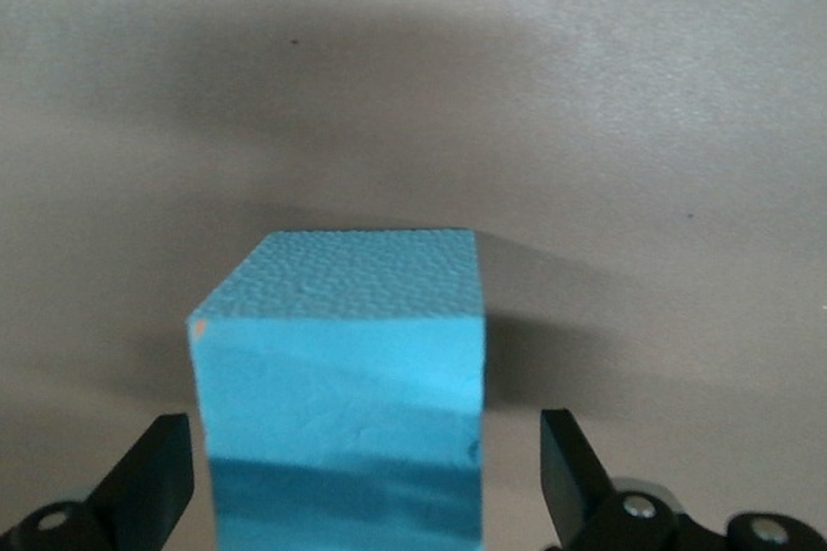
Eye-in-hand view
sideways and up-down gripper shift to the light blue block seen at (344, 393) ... left by 0.2 cm / up by 2.9 cm
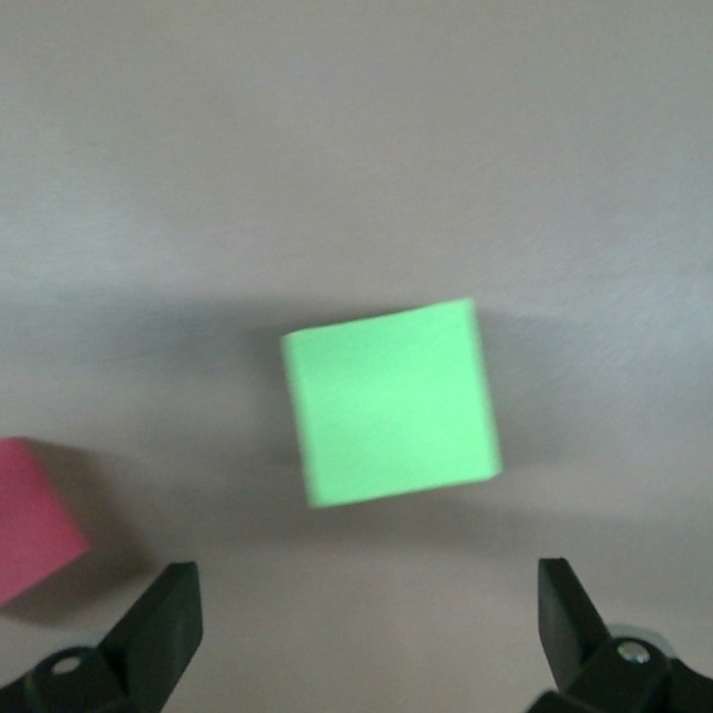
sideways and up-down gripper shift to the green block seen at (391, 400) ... right by 0.5 cm / up by 4.3 cm
